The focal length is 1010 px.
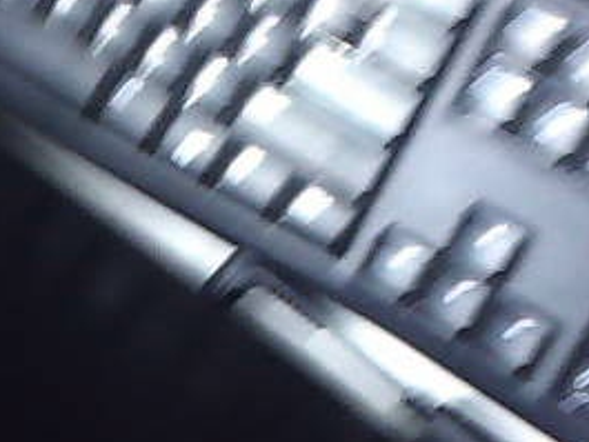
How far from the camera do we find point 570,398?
280 millimetres

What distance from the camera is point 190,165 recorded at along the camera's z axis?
318 mm

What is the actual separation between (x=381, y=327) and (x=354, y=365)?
0.01 metres

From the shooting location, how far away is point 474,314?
0.946 feet

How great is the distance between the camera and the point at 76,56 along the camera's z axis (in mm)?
331

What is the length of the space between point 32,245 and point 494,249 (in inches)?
5.37

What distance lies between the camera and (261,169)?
31.0 cm

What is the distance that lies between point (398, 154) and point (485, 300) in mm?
49

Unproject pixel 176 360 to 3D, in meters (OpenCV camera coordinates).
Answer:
(-0.033, 0.040, 0.286)

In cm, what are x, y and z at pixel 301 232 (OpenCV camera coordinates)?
(0.2, 0.3, 30.6)

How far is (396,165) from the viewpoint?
296mm

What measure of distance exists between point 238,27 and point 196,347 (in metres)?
0.10

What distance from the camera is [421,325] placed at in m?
0.29

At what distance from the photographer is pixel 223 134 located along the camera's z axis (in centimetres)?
31.4

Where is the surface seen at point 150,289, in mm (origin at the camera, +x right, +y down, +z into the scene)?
(-43, 20, 299)

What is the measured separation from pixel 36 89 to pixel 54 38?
0.059 ft

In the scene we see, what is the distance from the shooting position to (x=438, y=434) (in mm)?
283
